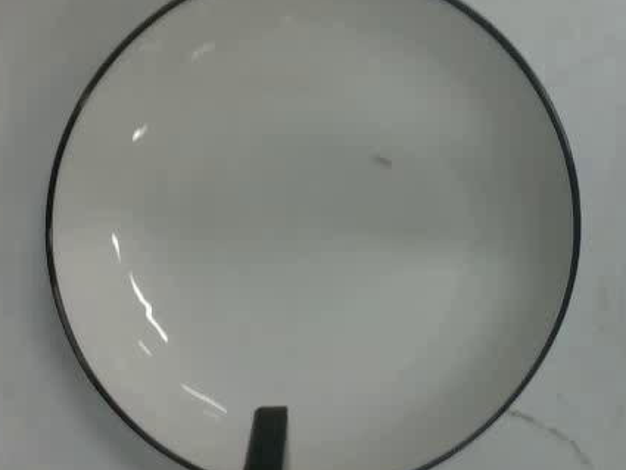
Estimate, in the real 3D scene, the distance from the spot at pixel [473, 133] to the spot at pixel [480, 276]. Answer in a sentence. The 3D distance between the spot at pixel [473, 133] and the spot at pixel [480, 276] comes to 5.2 cm.
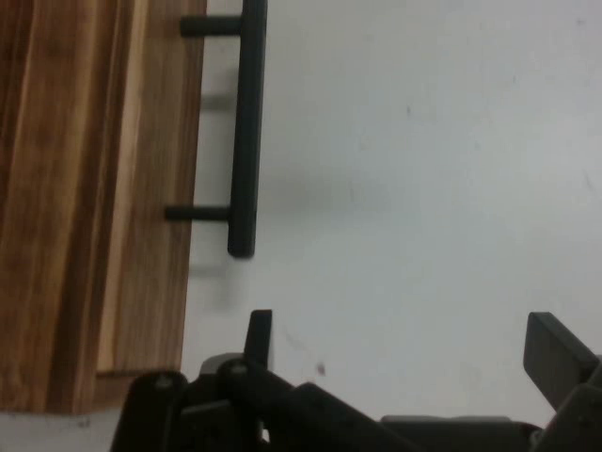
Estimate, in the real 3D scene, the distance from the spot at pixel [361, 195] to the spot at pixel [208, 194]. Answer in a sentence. The 3D distance between the spot at pixel [361, 195] and the spot at pixel [208, 194] comes to 11.2 cm.
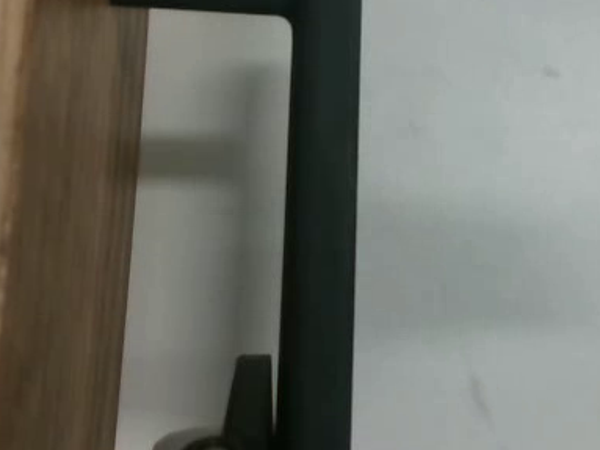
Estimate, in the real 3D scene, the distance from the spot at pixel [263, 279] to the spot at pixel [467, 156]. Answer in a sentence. The 3D distance between the spot at pixel [263, 279] and the spot at pixel [467, 156] comes to 6.9 cm.
